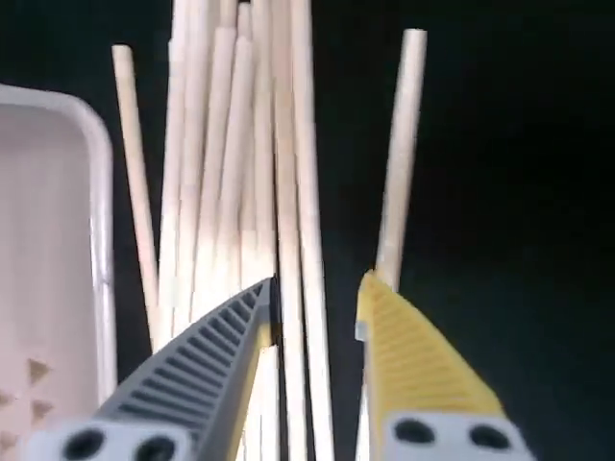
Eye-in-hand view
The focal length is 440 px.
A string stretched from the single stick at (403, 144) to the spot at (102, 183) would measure 10.3 cm.
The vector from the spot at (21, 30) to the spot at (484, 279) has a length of 17.9 cm.
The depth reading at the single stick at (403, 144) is 12.8 cm.
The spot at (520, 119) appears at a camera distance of 11.9 cm.
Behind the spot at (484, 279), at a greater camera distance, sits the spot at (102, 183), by 2.2 cm.
